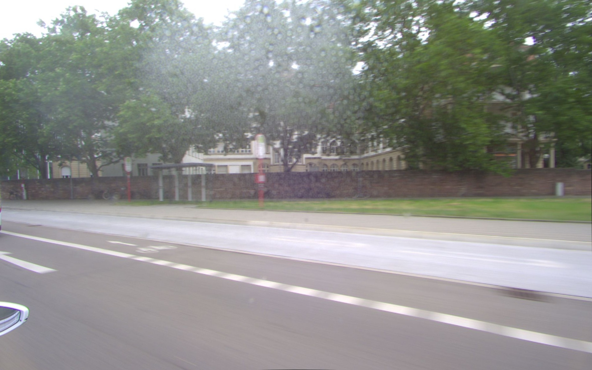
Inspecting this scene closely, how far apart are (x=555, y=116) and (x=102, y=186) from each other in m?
39.9

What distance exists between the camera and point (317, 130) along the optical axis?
20971mm

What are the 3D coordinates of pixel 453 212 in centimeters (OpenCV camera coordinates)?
(574, 76, 1108)

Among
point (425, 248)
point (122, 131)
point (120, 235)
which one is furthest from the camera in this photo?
point (122, 131)

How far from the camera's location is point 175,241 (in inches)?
352

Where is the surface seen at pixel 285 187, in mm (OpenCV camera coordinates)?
(-942, -296, 27160)

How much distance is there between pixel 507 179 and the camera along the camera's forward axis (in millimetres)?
26134

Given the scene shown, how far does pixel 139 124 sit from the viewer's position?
21.8 m

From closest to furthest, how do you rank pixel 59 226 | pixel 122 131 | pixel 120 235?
1. pixel 120 235
2. pixel 59 226
3. pixel 122 131

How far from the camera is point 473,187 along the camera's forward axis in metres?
26.2

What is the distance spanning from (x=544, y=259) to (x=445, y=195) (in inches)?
856

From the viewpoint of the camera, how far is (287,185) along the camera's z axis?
1068 inches

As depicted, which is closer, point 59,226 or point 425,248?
point 425,248

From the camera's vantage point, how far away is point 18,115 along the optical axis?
27659 mm

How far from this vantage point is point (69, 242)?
352 inches

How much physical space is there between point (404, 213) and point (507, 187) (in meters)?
20.5

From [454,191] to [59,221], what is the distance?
90.9 ft

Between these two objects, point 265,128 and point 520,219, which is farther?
point 265,128

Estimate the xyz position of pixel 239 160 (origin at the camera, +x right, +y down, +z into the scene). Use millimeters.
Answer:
(-11076, -5610, 58428)

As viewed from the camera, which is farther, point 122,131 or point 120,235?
point 122,131

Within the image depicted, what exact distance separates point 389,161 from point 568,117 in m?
28.9

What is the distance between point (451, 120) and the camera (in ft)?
82.5

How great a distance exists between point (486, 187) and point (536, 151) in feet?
22.1
